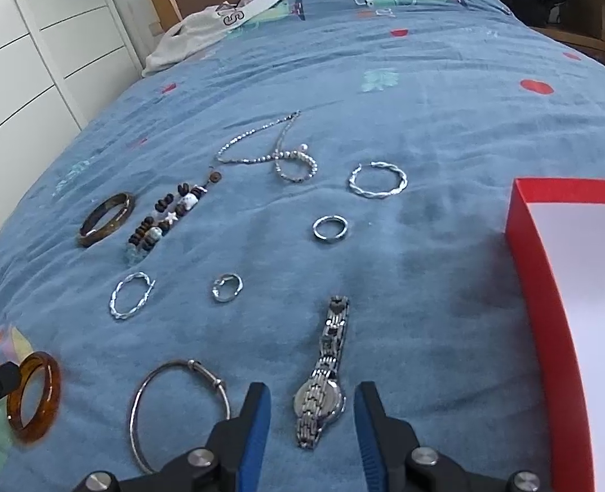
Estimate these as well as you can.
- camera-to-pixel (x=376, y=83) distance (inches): 15.4
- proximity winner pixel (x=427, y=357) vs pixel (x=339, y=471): pixel (x=339, y=471)
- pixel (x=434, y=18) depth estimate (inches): 28.3
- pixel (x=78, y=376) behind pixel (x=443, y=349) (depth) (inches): 2.2
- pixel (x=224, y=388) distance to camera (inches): 6.3
